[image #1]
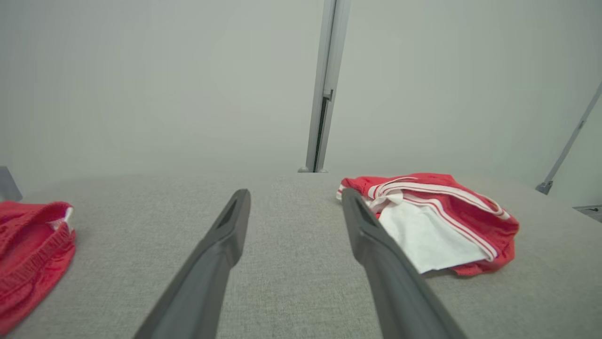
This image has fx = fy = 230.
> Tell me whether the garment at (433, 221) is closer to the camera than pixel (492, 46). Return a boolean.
true
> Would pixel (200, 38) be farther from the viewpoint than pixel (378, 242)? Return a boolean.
true
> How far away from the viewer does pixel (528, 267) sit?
27.7 cm
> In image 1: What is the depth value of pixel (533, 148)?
84.9 cm
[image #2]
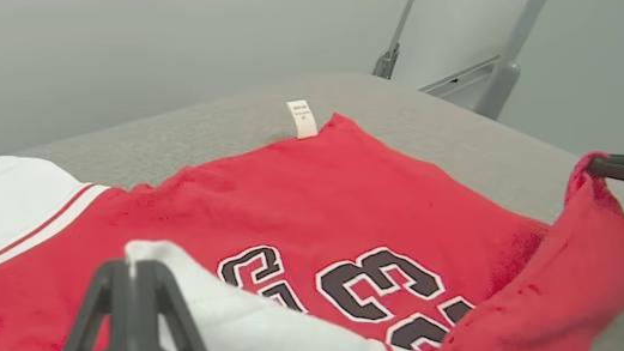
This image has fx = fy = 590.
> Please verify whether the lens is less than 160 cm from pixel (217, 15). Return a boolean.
true
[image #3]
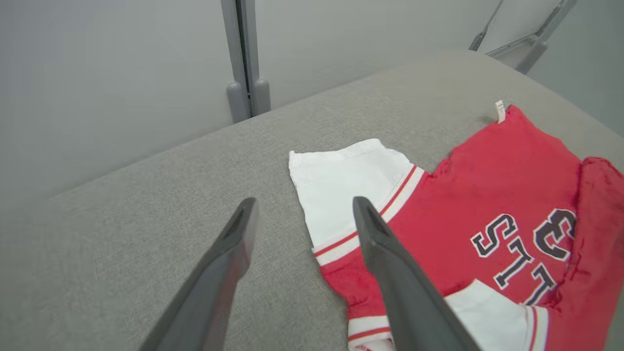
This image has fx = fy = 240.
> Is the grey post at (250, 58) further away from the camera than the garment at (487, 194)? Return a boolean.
true
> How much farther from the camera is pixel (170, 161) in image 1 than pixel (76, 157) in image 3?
25.1 cm
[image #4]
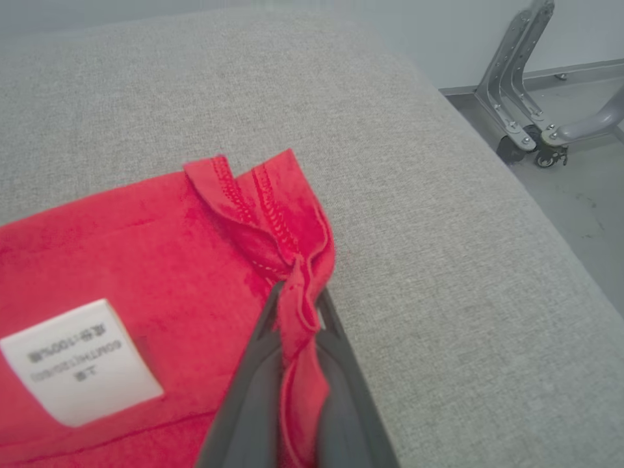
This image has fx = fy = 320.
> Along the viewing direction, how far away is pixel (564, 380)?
13.4 cm
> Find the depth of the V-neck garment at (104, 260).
12.7 cm
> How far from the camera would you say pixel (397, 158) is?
19.5 cm
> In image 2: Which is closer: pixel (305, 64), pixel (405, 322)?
pixel (405, 322)
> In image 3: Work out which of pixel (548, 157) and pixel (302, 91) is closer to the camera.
pixel (548, 157)
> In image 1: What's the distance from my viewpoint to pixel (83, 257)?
22.9 cm
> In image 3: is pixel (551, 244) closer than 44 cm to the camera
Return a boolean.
true
